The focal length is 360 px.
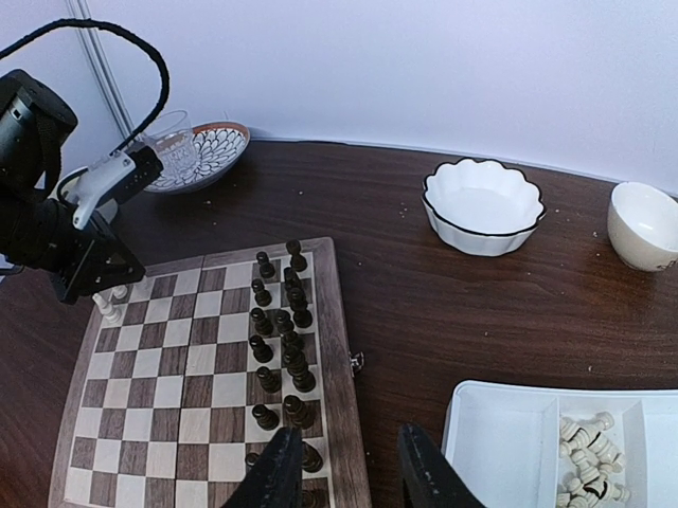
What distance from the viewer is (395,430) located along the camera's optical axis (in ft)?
0.84

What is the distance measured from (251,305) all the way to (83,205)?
0.18m

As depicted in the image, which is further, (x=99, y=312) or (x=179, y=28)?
(x=179, y=28)

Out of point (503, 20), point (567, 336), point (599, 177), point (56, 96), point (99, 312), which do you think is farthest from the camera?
point (599, 177)

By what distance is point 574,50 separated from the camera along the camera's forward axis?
1.187 feet

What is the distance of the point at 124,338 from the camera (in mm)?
311

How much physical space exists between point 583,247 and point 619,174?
0.22m

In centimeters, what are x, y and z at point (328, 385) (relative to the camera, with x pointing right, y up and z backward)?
(-1.2, -10.4, -26.5)

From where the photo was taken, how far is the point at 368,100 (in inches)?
20.75

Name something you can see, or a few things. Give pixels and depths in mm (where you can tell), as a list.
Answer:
- clear glass (170, 148)
- scalloped white bowl (482, 206): 411 mm
- patterned plate (212, 148): 587 mm
- white tray (498, 445): 232 mm
- cream cup (644, 225): 339 mm

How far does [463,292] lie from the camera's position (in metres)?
0.34

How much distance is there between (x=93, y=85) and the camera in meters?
0.61

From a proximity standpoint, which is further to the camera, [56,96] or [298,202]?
[298,202]

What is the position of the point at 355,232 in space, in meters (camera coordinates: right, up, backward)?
(0.013, 0.022, -0.416)

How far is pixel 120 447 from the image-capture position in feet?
0.76

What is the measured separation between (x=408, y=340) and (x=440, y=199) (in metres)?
0.18

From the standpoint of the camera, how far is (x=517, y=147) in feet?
1.63

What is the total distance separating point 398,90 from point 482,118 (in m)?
0.13
